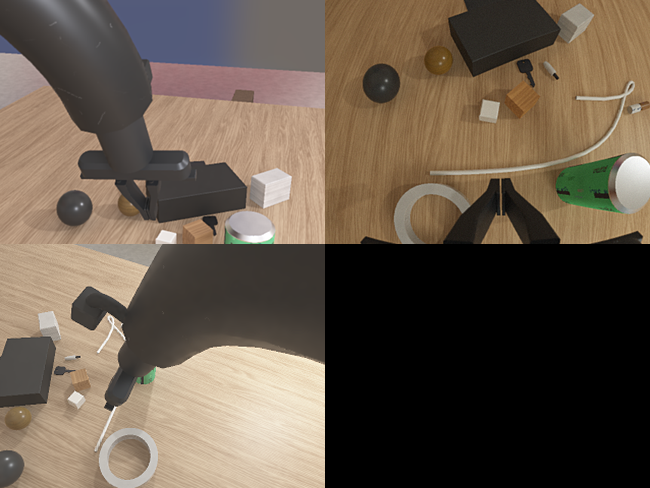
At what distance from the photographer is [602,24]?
0.349m

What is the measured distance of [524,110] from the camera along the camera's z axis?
0.259 metres

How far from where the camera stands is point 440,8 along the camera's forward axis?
13.49 inches

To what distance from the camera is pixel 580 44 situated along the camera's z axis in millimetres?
330

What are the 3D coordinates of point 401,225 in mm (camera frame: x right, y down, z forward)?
(-105, 129, 221)

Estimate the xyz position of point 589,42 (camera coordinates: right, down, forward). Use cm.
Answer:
(19.0, -14.5, 33.3)

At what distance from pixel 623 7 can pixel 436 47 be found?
452 mm

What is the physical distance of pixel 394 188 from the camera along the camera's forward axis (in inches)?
10.07

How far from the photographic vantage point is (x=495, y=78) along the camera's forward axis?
12.00 inches

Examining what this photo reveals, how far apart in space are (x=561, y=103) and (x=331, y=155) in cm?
36.7

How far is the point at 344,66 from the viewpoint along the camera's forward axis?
11.96 inches

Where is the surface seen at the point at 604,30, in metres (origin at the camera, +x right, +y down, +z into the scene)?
(0.238, -0.182, 0.345)

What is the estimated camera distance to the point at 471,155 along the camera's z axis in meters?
0.273

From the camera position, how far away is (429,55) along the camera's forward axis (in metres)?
0.267
